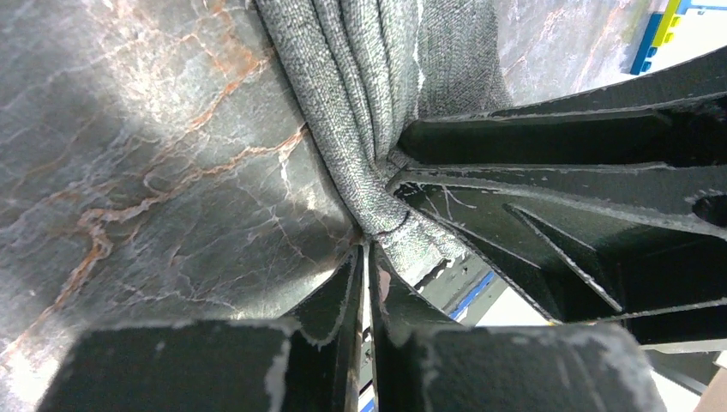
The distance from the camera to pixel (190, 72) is 7.9 cm.
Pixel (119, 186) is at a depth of 7.8 cm.
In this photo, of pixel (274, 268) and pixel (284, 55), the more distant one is pixel (274, 268).
